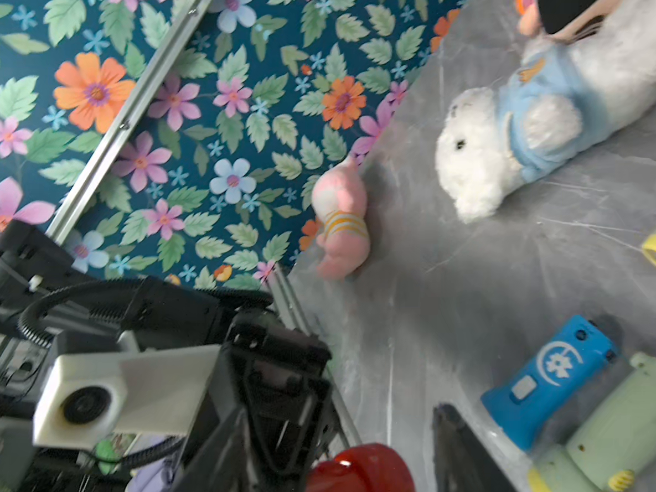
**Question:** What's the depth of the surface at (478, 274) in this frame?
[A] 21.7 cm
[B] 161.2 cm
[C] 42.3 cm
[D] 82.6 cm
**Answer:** C

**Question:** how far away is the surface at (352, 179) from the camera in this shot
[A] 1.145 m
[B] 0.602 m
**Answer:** B

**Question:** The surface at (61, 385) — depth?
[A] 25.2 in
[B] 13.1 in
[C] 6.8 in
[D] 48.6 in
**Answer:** C

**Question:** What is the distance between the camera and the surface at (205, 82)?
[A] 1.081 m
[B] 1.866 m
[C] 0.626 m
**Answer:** C

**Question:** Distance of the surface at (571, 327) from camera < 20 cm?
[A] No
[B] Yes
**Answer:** A

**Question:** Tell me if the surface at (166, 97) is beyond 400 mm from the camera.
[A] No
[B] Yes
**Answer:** B

